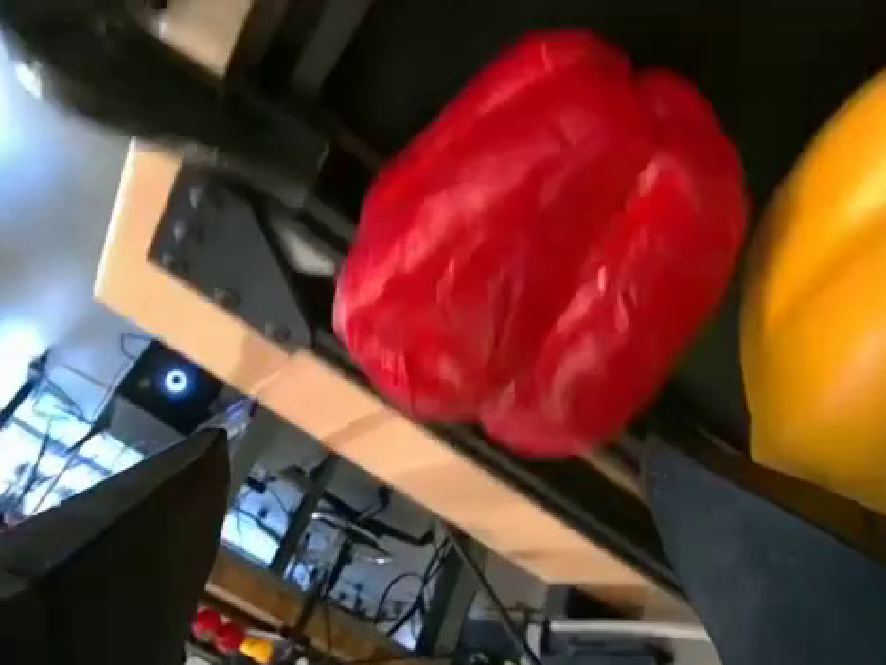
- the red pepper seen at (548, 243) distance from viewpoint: 4.0 inches
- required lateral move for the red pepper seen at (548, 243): Right
